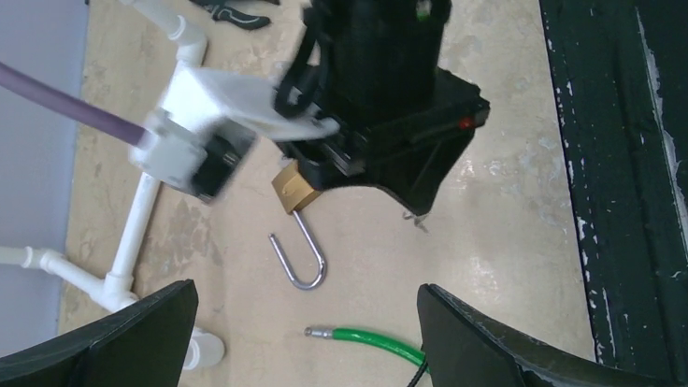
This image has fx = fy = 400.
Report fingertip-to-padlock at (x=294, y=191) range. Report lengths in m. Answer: Approx. 0.285 m
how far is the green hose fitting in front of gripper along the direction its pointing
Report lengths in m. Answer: Approx. 0.092 m
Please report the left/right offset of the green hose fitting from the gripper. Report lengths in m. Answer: Right: 0.037 m
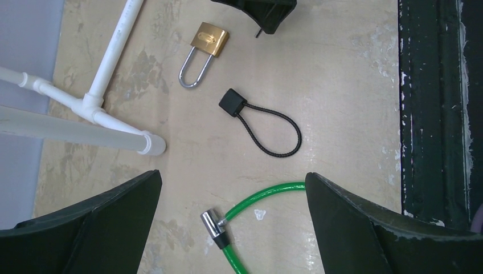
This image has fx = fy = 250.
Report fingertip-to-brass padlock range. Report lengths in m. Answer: Approx. 0.323 m
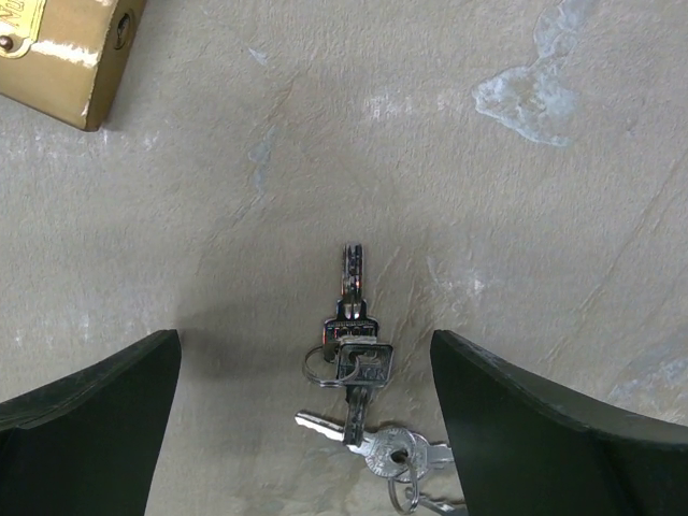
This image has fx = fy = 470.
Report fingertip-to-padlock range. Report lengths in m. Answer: Approx. 0.110 m
